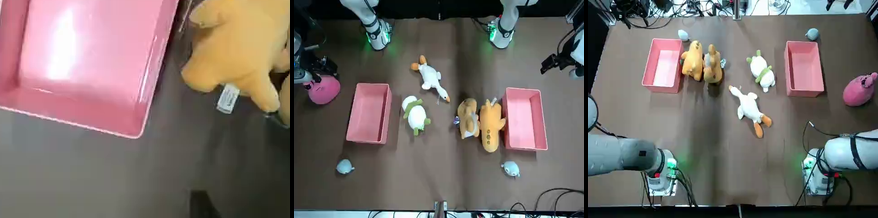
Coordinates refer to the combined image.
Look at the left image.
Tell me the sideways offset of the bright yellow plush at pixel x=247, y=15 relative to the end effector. 186 millimeters right
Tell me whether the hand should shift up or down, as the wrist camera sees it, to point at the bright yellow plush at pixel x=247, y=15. up
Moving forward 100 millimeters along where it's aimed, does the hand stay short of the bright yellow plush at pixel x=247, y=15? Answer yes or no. yes
